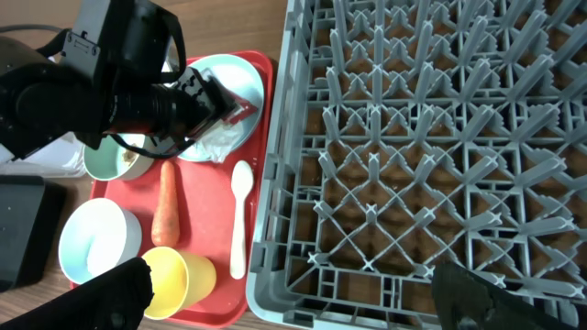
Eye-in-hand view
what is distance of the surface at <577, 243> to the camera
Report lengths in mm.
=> It's 299 mm away.
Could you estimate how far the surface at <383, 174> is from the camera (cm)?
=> Estimated at 37.6 cm.
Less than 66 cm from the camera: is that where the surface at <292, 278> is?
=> Yep
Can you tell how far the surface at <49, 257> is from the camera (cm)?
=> Depth: 49.2 cm.
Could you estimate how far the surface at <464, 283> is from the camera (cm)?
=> Approximately 7.8 cm.
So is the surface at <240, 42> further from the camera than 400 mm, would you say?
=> Yep
